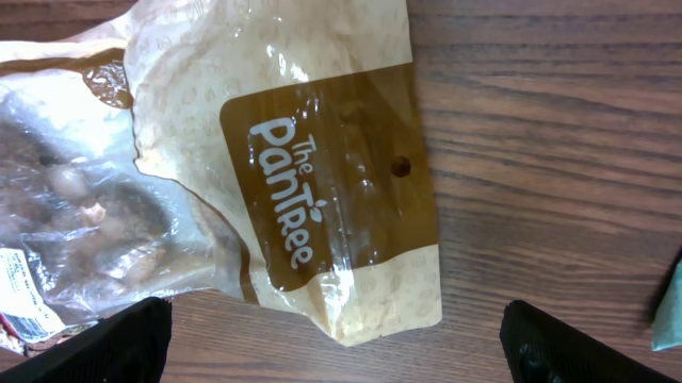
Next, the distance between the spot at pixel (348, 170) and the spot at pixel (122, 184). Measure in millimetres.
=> 95 mm.
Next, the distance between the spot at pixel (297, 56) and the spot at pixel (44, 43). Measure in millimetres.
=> 105 mm.
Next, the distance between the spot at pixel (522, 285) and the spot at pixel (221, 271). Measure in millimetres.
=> 129 mm.
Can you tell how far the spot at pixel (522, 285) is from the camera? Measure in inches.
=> 6.0 in.
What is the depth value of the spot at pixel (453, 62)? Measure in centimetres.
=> 11.8 cm.
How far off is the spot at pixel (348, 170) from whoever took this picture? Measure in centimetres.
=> 11.7 cm.
